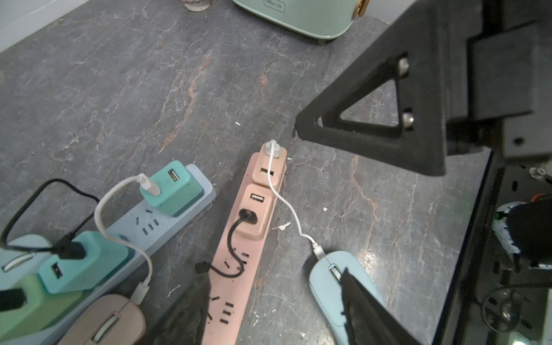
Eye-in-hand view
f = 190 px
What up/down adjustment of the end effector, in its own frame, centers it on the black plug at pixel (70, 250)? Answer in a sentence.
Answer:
The gripper should go 2.0cm down.
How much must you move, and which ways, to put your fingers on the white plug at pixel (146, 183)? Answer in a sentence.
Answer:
I'd say 10.0cm left, 1.3cm up and 7.0cm forward.
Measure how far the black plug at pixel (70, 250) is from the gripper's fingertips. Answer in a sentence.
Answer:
I estimate 15.2cm.
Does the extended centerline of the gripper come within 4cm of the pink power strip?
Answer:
Nope.
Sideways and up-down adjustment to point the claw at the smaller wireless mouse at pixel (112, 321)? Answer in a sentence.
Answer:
Jog 14.6cm left and 10.2cm down.
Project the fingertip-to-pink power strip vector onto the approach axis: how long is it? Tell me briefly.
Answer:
About 5.5cm along the axis.
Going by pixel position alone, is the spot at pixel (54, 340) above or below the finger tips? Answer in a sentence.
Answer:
The spot at pixel (54, 340) appears below the finger tips in the picture.
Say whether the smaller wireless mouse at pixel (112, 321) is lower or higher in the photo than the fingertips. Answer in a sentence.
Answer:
In the photo, the smaller wireless mouse at pixel (112, 321) appears lower than the fingertips.
